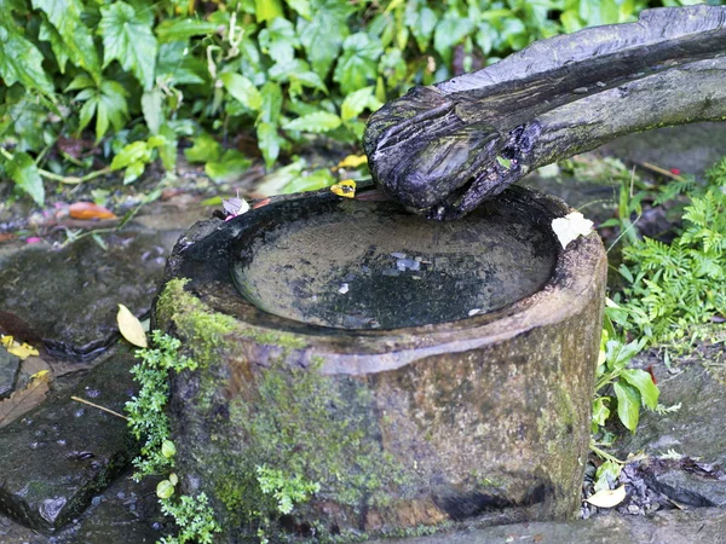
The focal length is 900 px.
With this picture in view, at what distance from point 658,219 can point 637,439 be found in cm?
142

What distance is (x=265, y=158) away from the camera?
4.34 metres

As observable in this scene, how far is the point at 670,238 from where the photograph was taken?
380 cm

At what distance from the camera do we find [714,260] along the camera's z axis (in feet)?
10.7

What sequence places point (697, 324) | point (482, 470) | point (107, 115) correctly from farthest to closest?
1. point (107, 115)
2. point (697, 324)
3. point (482, 470)

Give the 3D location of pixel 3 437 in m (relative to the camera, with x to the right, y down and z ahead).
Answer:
(-1.15, 0.53, 2.86)

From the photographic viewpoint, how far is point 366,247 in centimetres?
264

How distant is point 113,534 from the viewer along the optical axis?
2531mm

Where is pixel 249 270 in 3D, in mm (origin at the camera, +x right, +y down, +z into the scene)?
(-309, -5, 2455)

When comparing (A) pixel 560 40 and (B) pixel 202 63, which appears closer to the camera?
(A) pixel 560 40

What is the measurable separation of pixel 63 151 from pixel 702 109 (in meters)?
3.03

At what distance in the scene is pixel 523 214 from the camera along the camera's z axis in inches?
102

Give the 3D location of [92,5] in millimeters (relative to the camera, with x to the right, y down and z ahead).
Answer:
(-1262, -1245, 4195)

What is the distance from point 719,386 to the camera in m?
3.00

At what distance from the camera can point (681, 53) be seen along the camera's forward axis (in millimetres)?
2934

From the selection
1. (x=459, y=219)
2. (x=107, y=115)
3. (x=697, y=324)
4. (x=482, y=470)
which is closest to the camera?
(x=482, y=470)

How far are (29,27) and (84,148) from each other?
64 centimetres

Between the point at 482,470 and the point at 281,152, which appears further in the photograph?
the point at 281,152

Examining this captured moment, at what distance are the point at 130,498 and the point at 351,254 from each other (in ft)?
3.22

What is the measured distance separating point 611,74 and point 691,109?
264 millimetres

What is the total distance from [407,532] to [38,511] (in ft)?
3.63

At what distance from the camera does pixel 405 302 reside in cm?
246

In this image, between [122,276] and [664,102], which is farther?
[122,276]
